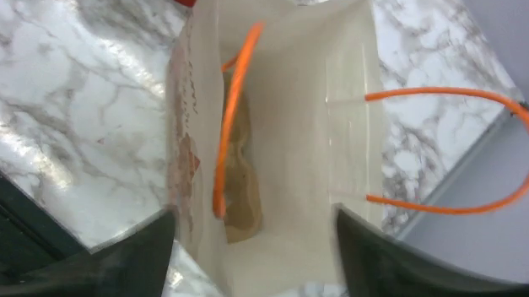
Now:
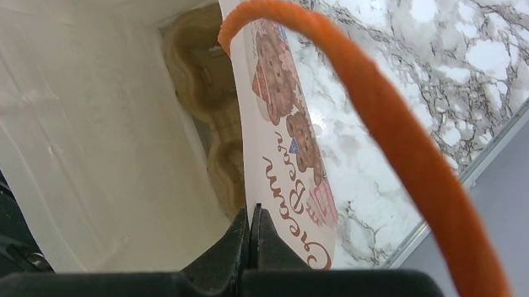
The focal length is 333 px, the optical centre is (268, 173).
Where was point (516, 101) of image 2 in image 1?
[423, 194]
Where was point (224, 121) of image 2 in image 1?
[229, 184]
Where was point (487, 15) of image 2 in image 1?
[407, 134]
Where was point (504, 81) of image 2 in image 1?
[417, 179]
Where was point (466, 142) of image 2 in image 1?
[392, 219]
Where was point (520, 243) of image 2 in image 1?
hidden
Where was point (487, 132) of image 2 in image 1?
[405, 213]
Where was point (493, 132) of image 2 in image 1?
[409, 213]
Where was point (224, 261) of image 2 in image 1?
on the gripper
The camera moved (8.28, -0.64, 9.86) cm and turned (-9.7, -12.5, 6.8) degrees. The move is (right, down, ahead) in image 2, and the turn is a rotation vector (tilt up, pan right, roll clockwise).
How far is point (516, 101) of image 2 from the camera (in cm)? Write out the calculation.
In image 1: (423, 194)
Lens distortion: small
Without the rotation = (423, 194) rotated by (9.7, 12.5, -6.8) degrees = (523, 110)
Parallax in y = 110 - 101 = 9 px, too small to triangulate
Depth ~ 39.5 cm
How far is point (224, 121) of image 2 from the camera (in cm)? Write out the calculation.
In image 1: (229, 184)
Lens distortion: small
Without the rotation = (229, 184) rotated by (9.7, 12.5, -6.8) degrees = (300, 128)
Parallax in x = 300 - 224 = 76 px
Pixels from centre = 300 - 268 = 32 px
Depth = (focal length * move right - pixels from centre * move ahead) / parallax = (333 * 8.28 - 32 * 9.86) / 76 = (2757.24 - 315.52) / 76 = 2441.72 / 76 = 32.1 cm
